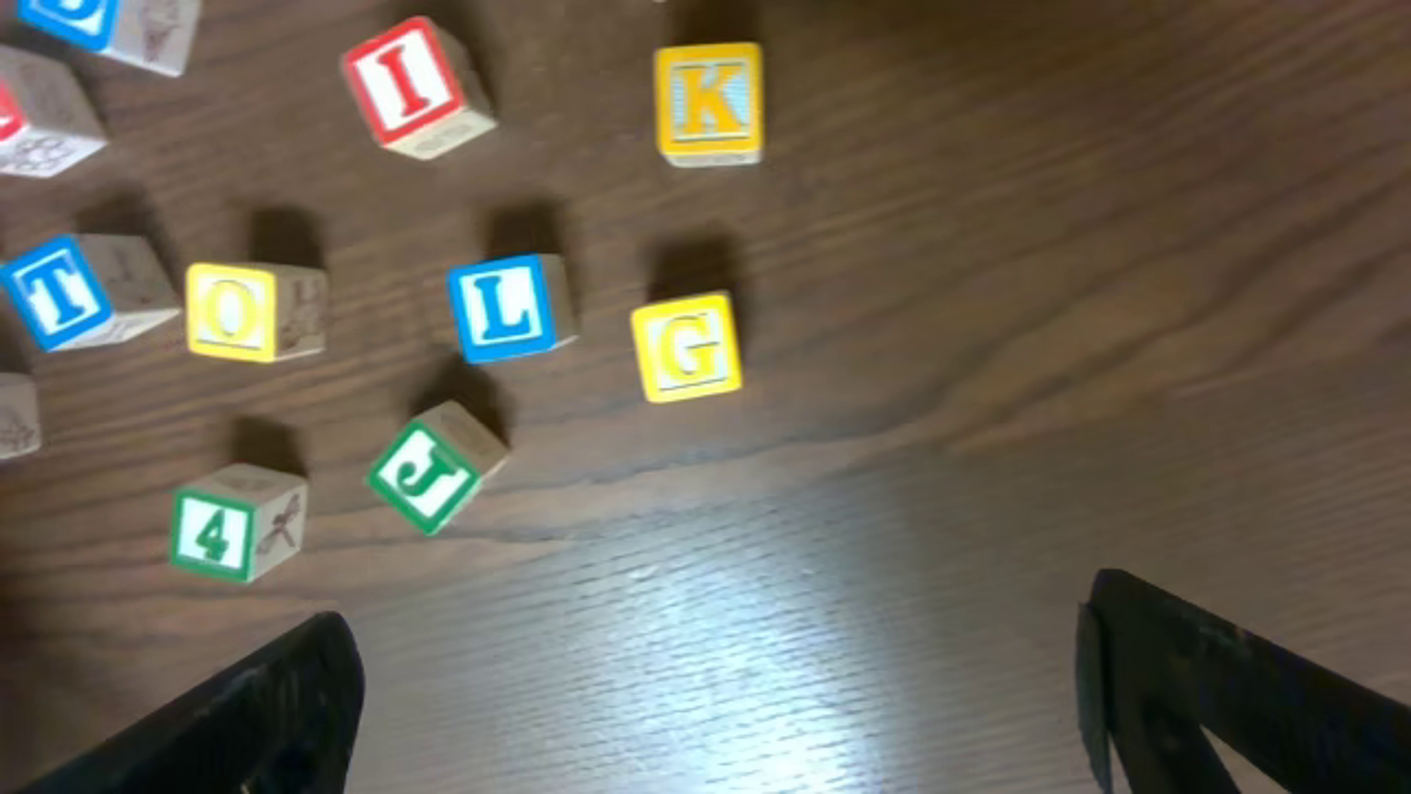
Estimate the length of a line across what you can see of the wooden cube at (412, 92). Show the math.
Physical size ≈ 3.7 cm
Endpoints: (364, 117), (471, 64)
Size in pixels = √((471 − 364)² + (117 − 64)²) = 119 px
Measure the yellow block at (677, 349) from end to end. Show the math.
Physical size ≈ 3.1 cm
Endpoints: (637, 356), (735, 340)
Size in pixels = √((735 − 637)² + (356 − 340)²) = 99 px
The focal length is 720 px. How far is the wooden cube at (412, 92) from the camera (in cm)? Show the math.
Depth = focal length × physical size / size in pixels = 720 × 3.7 / 119 = 22.4 cm
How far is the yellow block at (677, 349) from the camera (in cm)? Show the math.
Depth = focal length × physical size / size in pixels = 720 × 3.1 / 99 = 22.5 cm
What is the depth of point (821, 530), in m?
0.260
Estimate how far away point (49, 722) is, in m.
0.299
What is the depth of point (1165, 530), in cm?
25.2
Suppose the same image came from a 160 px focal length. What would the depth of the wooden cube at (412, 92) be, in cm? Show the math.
Depth = focal length × physical size / size in pixels = 160 × 3.7 / 119 = 5.0 cm
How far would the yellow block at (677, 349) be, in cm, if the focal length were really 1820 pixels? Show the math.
Depth = focal length × physical size / size in pixels = 1820 × 3.1 / 99 = 57.0 cm
